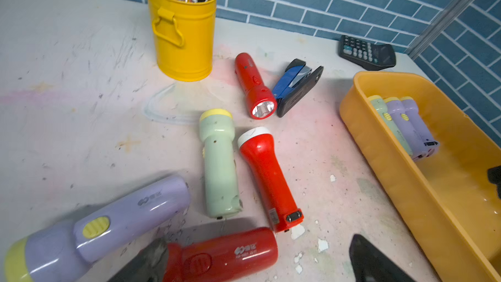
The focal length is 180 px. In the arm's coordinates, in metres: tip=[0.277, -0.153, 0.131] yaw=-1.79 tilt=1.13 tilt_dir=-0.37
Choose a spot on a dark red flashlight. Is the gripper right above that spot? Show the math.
Dark red flashlight: at (223, 257)
Where the gripper would land: (229, 255)
Offset right in the image: about -0.005 m
Offset up in the image: about -0.001 m
Image right, in the arm's axes = (cos(yaw), sin(yaw)) = (cos(-1.79), sin(-1.79)) = (-0.217, -0.976)
Image up, in the arm's axes = (-sin(yaw), cos(yaw)) = (0.976, -0.217)
Move = offset right * image right + offset up * image up = -0.005 * (-0.217, -0.976) + (-0.001) * (0.976, -0.217) = (0.000, 0.005) m
Goal = tip + move = (0.277, -0.153) + (0.000, 0.005) = (0.277, -0.148) m
Distance to move = sqrt(0.000^2 + 0.005^2) = 0.005 m
Lined up (within 0.02 m)? 0.005 < 0.02, so yes
